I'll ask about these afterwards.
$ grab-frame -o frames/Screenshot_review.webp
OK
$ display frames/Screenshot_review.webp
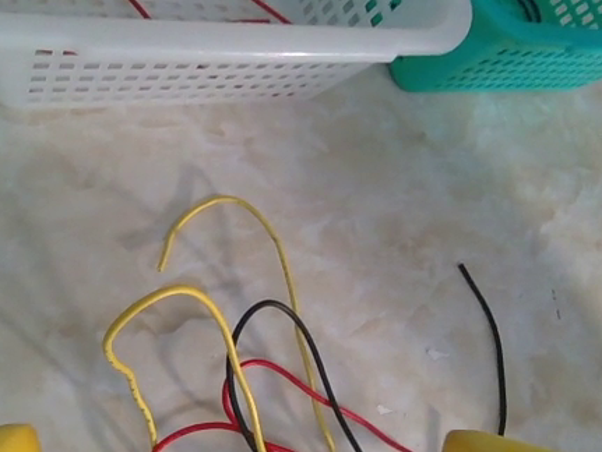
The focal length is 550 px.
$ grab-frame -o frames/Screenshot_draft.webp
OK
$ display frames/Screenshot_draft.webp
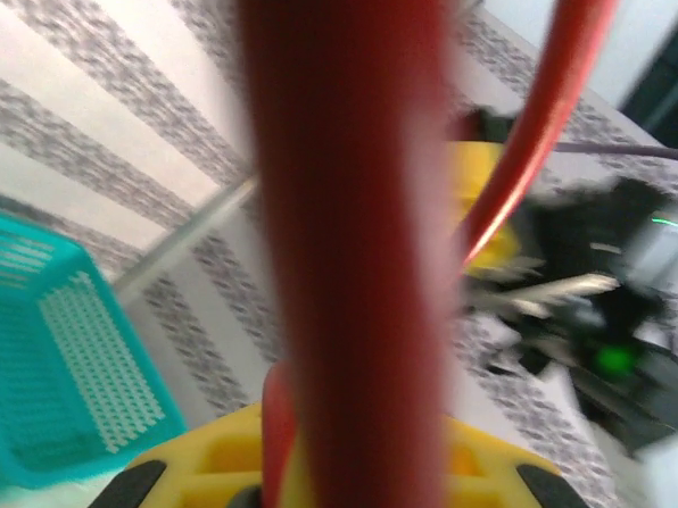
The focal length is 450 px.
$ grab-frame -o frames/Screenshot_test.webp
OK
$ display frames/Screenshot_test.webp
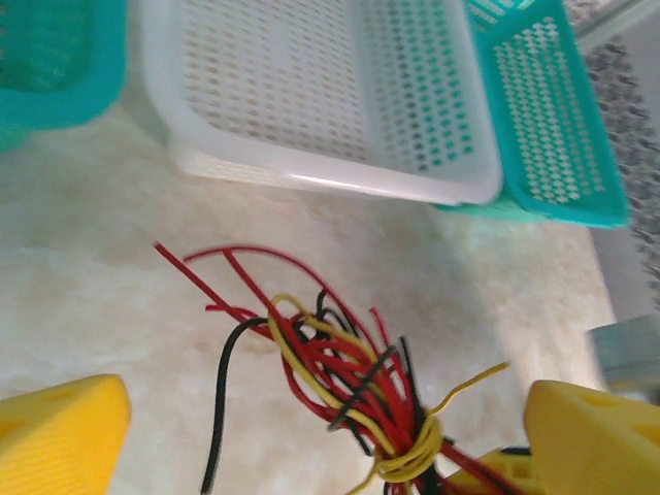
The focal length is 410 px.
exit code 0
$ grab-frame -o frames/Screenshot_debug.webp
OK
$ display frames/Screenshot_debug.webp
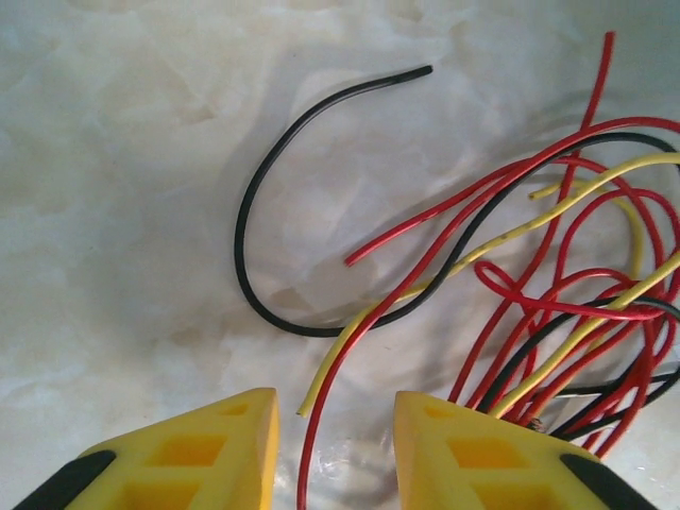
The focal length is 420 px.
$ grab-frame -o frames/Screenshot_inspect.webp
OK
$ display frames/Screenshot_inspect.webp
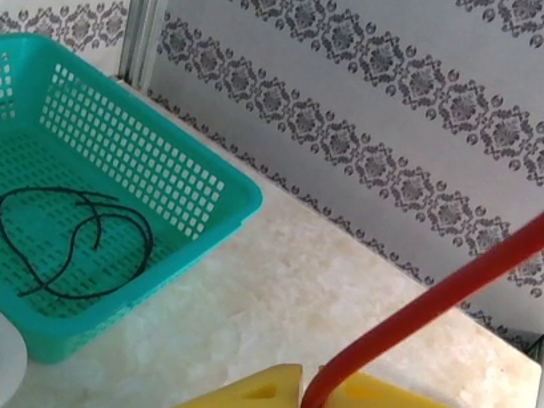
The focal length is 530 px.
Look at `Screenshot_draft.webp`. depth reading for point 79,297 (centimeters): 63.9
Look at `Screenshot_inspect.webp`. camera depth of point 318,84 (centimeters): 71.3
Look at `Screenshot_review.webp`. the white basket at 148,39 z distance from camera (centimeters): 19.7
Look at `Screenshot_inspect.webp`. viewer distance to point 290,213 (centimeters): 69.2
